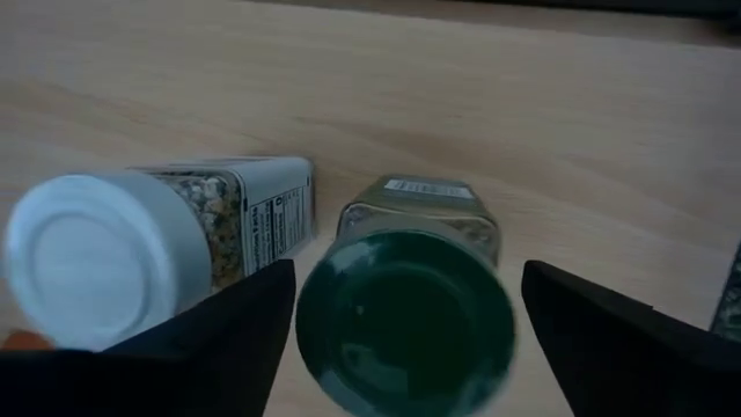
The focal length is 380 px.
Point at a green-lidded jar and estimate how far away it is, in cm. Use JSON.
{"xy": [405, 319], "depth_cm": 7.7}
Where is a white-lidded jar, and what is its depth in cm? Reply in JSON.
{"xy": [132, 239], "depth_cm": 8.7}
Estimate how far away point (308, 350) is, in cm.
8.4
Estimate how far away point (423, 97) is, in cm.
16.7
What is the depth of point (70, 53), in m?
0.20
